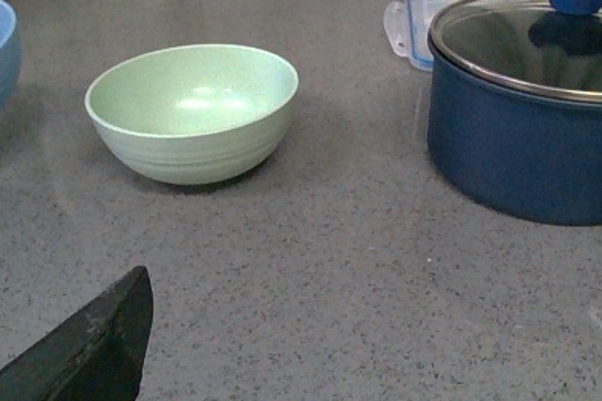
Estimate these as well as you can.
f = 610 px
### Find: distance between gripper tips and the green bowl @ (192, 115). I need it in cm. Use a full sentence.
The gap between the jaw tips and the green bowl @ (192, 115) is about 37 cm.

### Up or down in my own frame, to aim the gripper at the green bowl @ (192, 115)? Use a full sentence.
For pointing at the green bowl @ (192, 115), the required vertical shift in the gripper's own frame is down.

